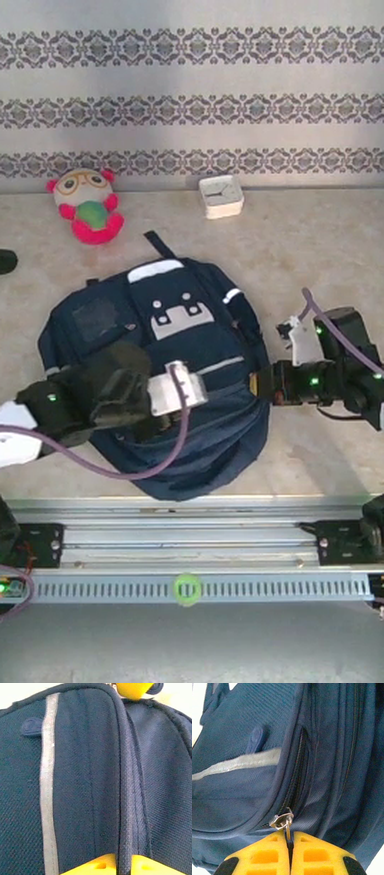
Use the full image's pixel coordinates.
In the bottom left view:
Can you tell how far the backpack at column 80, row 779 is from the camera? 0.121 meters, roughly.
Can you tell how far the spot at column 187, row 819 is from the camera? 0.099 meters, roughly.
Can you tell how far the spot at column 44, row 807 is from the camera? 0.123 meters, roughly.
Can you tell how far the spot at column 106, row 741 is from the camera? 0.118 meters, roughly.
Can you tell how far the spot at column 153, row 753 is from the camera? 0.125 meters, roughly.
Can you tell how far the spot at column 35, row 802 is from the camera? 0.127 meters, roughly.
